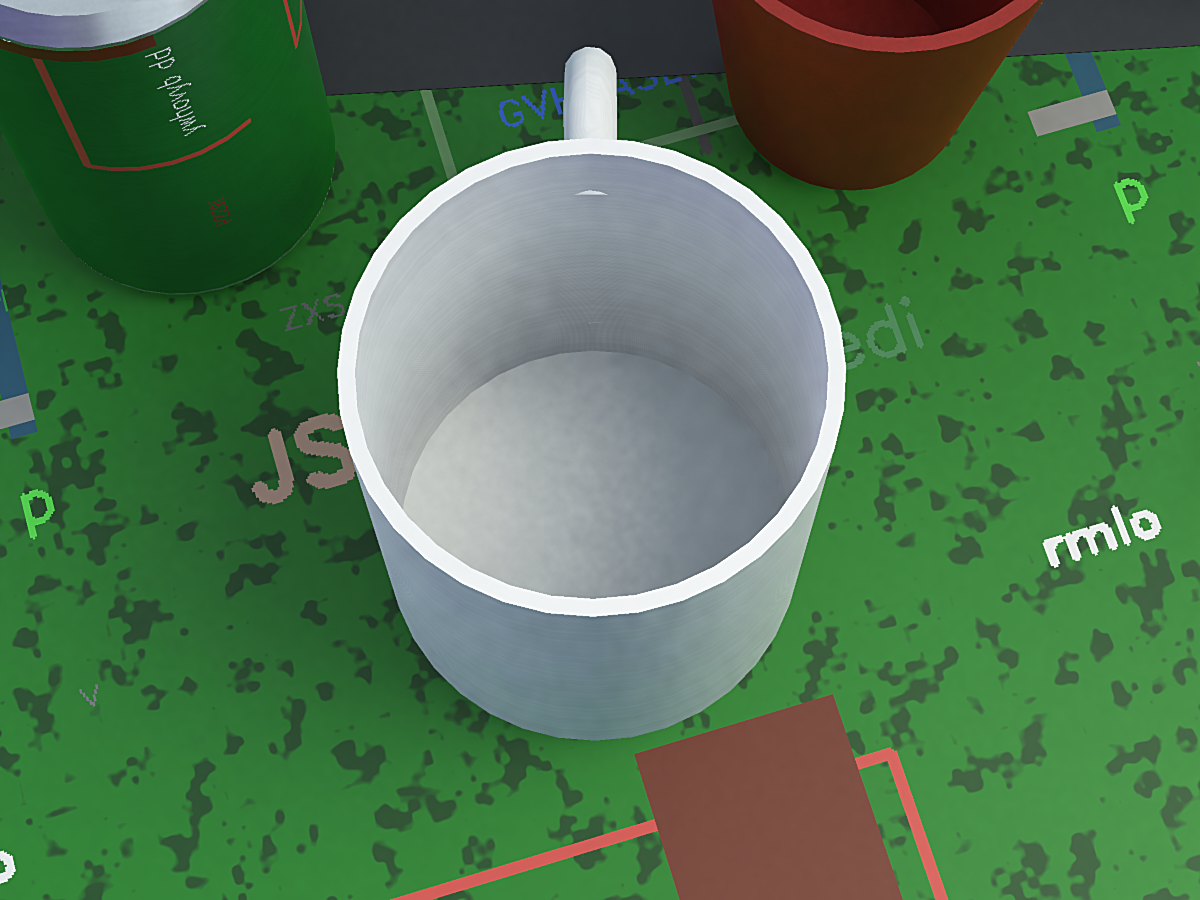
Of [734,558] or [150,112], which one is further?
[150,112]

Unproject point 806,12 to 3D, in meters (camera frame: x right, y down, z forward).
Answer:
(0.047, -0.099, 0.550)

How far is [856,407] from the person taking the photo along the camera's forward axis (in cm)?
52.5

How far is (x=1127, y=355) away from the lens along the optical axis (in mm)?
529

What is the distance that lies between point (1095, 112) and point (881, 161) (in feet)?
0.193

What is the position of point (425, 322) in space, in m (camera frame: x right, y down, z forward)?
(-0.033, -0.024, 0.466)

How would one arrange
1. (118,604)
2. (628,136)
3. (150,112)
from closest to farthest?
(150,112)
(118,604)
(628,136)

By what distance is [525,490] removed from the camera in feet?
1.690

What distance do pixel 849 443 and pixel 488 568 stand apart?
0.269ft

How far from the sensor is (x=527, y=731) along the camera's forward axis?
1.650ft

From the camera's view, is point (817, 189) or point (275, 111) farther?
point (817, 189)

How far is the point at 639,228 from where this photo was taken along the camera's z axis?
45.9cm

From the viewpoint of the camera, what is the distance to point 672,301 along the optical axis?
489mm

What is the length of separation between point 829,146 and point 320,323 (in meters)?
0.116

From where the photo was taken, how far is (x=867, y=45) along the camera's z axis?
45.4 centimetres

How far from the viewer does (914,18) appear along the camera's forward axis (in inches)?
21.63

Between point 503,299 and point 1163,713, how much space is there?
16.1 centimetres
